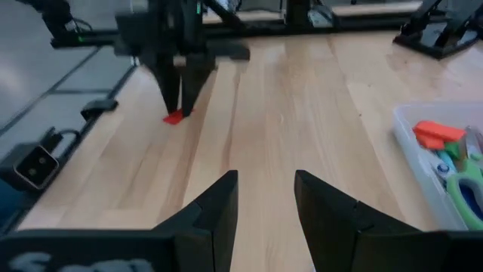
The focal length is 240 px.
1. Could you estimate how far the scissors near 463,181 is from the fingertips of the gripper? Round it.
approximately 24 cm
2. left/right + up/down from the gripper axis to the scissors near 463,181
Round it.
20 cm right and 7 cm down
